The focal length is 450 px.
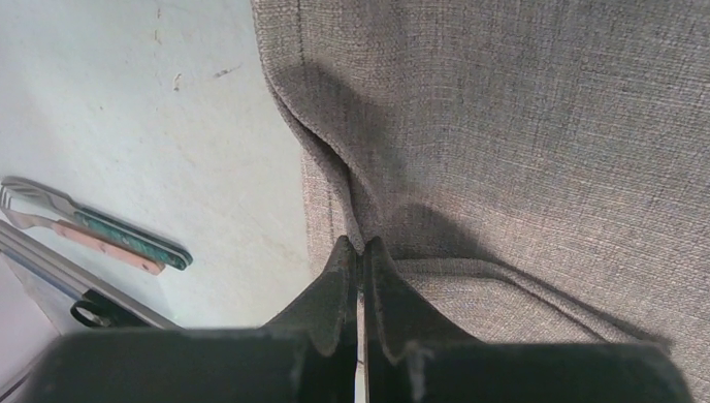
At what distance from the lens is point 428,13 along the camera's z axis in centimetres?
11.7

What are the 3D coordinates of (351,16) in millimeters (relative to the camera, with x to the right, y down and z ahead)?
(-1, -53, 125)

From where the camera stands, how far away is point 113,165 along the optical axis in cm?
27.1

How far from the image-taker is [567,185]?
12.5cm

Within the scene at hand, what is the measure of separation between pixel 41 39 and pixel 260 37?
0.554ft

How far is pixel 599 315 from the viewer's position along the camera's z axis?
145 mm

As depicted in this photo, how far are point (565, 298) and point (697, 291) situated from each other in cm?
3.7

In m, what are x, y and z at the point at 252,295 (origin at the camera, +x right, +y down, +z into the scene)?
(-0.063, 0.058, 0.277)

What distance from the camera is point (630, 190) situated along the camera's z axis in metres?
0.12

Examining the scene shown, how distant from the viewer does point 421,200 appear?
0.15 meters

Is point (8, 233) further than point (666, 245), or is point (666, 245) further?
point (8, 233)

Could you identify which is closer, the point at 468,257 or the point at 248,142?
the point at 468,257

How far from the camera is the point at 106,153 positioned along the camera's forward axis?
0.874ft

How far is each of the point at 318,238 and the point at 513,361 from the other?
0.18 meters

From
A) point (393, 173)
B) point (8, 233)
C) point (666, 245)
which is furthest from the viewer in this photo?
point (8, 233)

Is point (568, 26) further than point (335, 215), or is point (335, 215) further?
point (335, 215)

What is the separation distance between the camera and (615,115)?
0.11 metres

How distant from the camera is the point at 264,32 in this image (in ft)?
0.42

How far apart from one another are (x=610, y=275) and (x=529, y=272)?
0.02m

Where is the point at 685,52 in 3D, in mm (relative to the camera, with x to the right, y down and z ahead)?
(72, -32, 94)

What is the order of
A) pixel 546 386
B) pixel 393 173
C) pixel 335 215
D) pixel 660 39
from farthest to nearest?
pixel 335 215 → pixel 393 173 → pixel 660 39 → pixel 546 386

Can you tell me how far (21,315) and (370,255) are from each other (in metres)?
0.72

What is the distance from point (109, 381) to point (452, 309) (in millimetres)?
151
